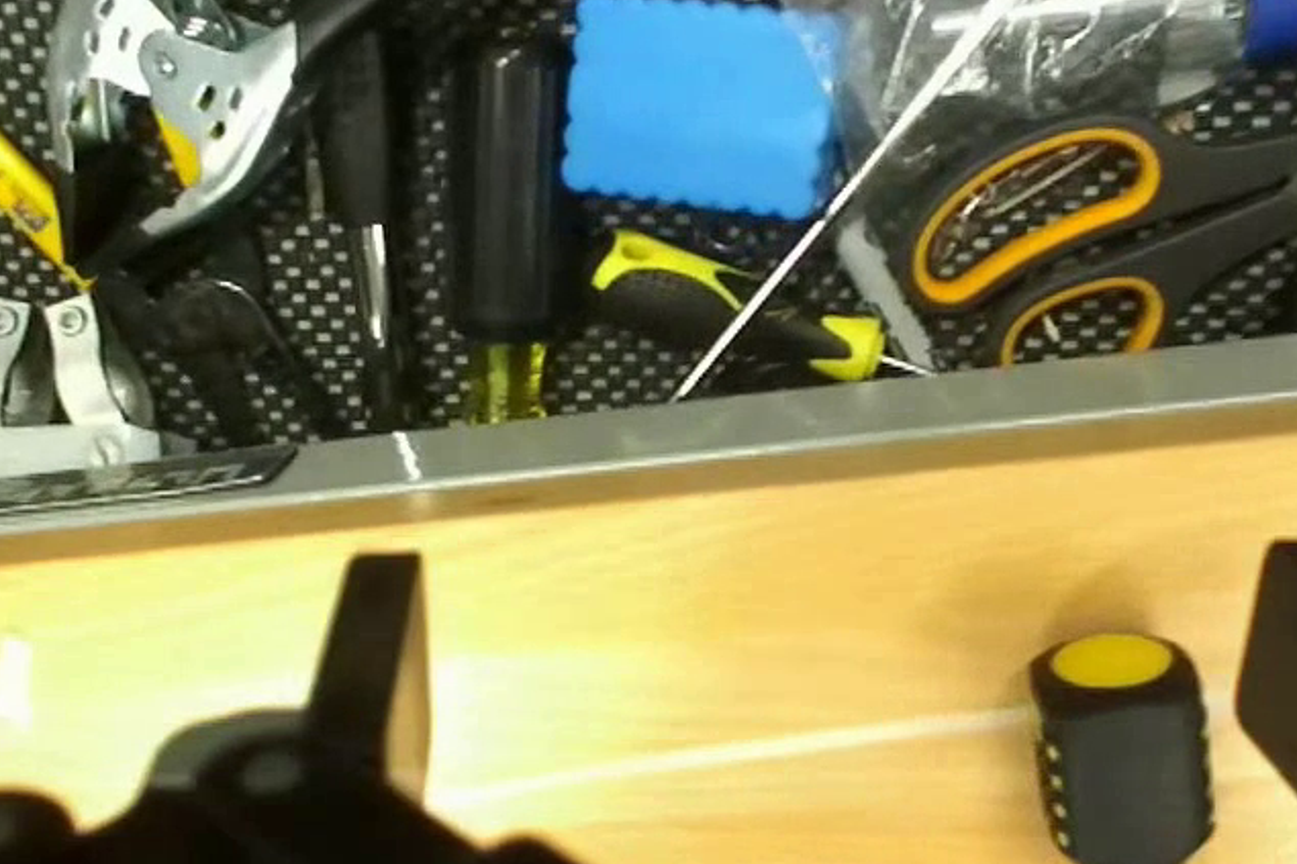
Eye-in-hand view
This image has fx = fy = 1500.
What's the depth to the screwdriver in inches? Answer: Close to 11.2 inches.
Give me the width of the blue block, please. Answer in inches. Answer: Something like 2.5 inches.
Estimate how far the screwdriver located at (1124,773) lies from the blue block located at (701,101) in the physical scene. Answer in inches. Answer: Roughly 7.5 inches in a straight line.
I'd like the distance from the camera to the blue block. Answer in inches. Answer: It's 14.4 inches away.
